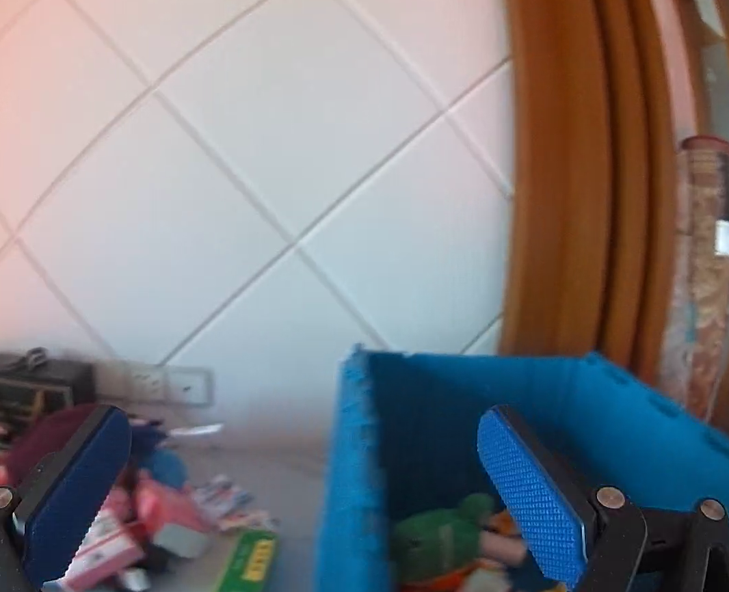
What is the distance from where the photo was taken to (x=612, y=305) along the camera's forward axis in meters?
0.811

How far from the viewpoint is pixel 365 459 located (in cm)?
28.6

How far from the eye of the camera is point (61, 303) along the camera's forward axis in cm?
67.0

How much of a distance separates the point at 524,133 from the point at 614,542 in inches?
31.79

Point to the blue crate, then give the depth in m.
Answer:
[354, 501], 0.239 m

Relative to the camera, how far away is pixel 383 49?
0.743 m

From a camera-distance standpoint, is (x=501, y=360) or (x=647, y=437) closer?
(x=647, y=437)

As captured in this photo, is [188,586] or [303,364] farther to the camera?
[303,364]

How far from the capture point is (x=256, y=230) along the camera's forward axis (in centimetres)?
74.5

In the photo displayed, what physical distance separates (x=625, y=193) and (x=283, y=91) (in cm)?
73.4

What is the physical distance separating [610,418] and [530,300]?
1.063ft

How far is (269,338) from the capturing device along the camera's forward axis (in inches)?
30.82

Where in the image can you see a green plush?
(436, 542)

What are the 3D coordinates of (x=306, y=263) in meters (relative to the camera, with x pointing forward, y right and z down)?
(0.777, -0.108, -0.060)

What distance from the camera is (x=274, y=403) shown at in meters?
0.805

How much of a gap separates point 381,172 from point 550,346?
491mm

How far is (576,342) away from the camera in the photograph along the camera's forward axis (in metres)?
0.795

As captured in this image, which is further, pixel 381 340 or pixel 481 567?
pixel 381 340

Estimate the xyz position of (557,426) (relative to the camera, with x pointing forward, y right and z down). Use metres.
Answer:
(0.613, 0.317, 0.209)
